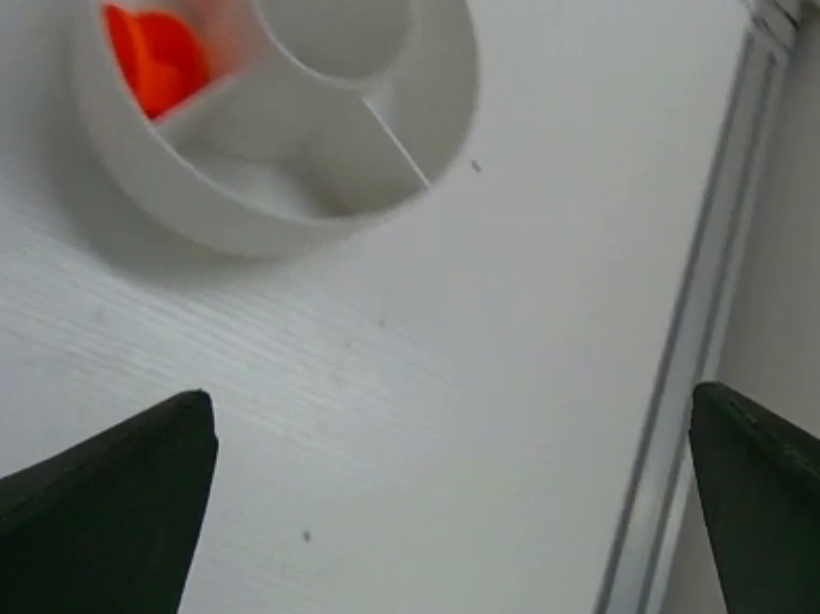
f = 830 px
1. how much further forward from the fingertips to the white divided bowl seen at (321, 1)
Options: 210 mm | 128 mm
210 mm
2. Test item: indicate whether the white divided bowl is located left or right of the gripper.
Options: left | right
left
